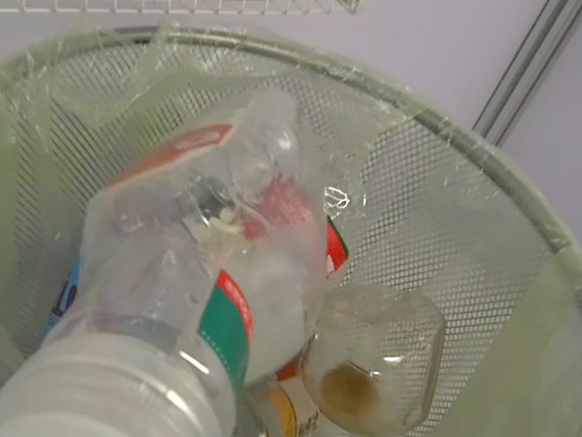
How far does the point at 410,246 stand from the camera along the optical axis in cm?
31.7

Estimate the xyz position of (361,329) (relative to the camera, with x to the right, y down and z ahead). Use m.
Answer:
(0.035, 0.056, 0.315)

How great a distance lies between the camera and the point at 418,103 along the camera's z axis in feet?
1.09

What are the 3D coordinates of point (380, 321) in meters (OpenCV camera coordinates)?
(0.043, 0.051, 0.312)

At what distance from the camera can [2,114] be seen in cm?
22.4

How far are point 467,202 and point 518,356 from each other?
7.7 cm

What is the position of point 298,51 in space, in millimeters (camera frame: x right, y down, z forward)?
(1, -84, 334)

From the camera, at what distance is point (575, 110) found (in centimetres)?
73.4

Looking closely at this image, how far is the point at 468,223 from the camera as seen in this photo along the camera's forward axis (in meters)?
0.31

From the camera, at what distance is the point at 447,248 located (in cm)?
30.9

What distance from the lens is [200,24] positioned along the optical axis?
315 millimetres

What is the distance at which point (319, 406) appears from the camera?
0.33 meters

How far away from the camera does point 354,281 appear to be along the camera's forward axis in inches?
12.70
